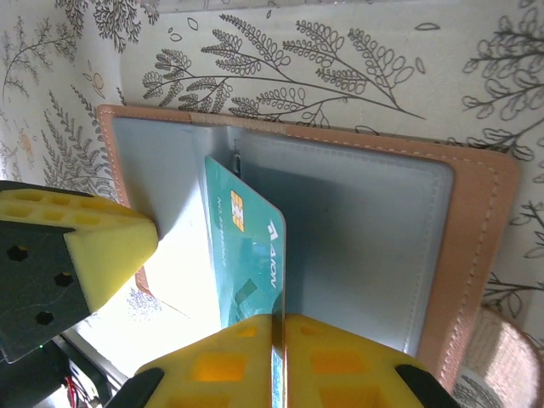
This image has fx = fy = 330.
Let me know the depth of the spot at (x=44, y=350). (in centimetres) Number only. 36.3
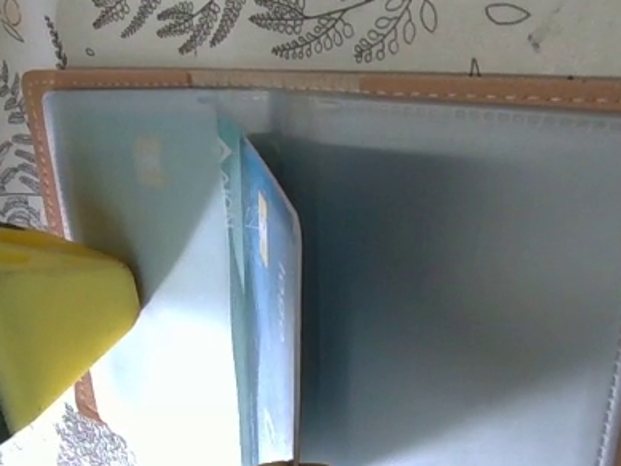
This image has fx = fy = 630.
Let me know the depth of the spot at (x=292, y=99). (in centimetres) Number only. 12.0
